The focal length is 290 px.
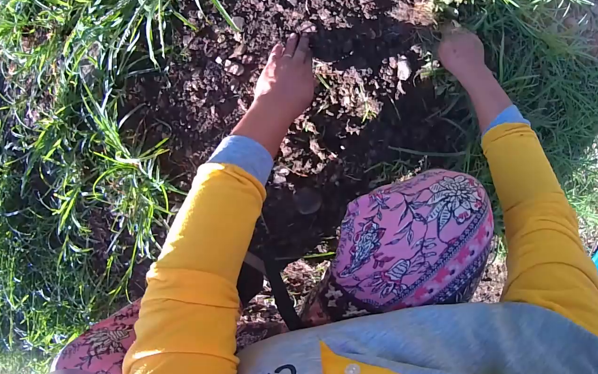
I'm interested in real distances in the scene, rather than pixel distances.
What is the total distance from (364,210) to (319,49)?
0.934ft

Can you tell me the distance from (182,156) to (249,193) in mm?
269

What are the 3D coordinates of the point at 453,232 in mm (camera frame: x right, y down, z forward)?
(127, 38, 213)

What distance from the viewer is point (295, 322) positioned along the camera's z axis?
1.182ft

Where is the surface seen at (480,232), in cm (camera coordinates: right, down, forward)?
(15.5, 4.0, 21.1)

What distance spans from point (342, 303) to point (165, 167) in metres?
0.375

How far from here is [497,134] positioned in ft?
1.013

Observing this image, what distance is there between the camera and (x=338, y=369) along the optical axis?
0.175 m

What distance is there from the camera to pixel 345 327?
221 mm

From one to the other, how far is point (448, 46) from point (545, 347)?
0.416 m

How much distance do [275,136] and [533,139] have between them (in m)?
0.328

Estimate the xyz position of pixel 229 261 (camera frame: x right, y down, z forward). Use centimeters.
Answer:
(-6.7, 7.0, 26.5)

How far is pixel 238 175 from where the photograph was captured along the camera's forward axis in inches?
10.85

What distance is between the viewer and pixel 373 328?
21.3cm

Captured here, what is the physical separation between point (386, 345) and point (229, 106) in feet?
1.340

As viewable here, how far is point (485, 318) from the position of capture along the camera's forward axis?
0.188 meters

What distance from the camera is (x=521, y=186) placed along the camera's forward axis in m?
0.276

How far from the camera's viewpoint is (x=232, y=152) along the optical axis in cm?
29.5
